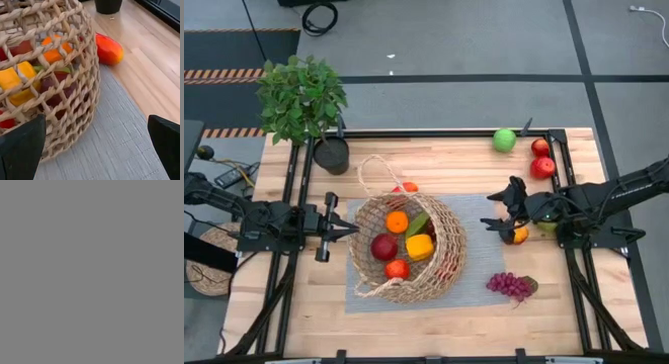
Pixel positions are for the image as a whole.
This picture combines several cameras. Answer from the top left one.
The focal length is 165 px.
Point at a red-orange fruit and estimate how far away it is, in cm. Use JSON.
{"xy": [109, 49], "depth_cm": 34.9}
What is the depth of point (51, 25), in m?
0.17
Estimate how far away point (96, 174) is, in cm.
23.7
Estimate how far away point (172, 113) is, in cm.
28.9
